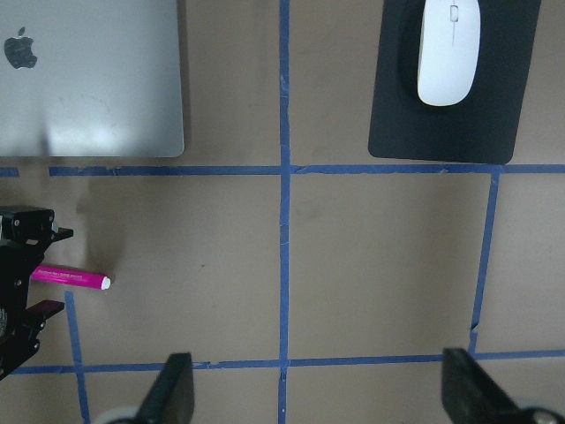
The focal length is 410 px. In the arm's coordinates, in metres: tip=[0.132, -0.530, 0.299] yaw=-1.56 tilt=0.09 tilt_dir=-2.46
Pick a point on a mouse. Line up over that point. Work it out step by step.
Mouse: at (450, 35)
Where the gripper would land: (279, 214)
Gap right in the picture ≈ 0.170 m
Gap up in the picture ≈ 0.178 m
Picture right, in the arm's axes = (cos(yaw), sin(yaw)) = (cos(-1.56), sin(-1.56)) = (0.011, -1.000)
Picture up, in the arm's axes = (-sin(yaw), cos(yaw)) = (1.000, 0.011)
Move = gap right × picture right + gap up × picture up = 0.170 × (0.011, -1.000) + 0.178 × (1.000, 0.011) = (0.180, -0.168) m
Goal = tip + move = (0.132, -0.530) + (0.180, -0.168) = (0.312, -0.698) m
Distance to move = √(0.180² + (-0.168)²) = 0.246 m
Lined up already (within 0.02 m)? 0.246 ≥ 0.02, so no
